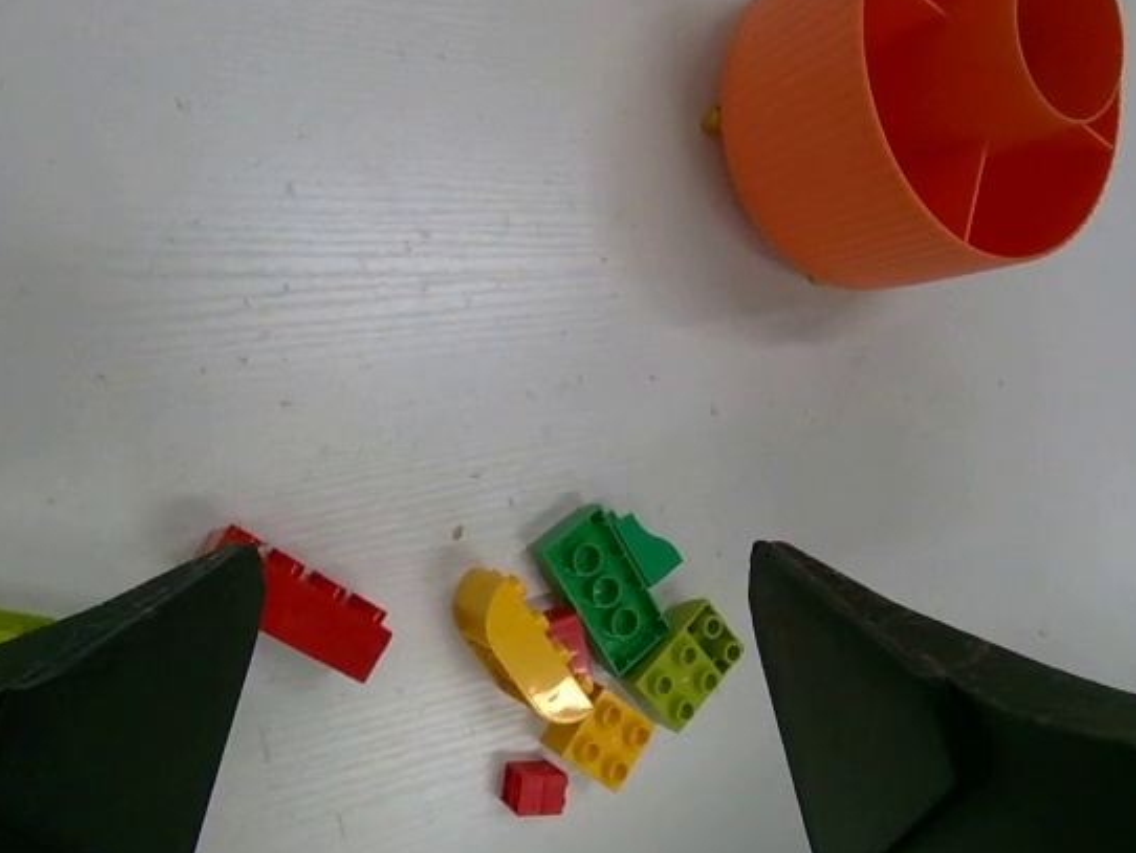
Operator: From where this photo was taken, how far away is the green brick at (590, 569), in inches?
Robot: About 12.7 inches.
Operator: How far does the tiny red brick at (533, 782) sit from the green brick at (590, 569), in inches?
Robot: About 3.3 inches.
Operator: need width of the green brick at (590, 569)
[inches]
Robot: About 1.2 inches.
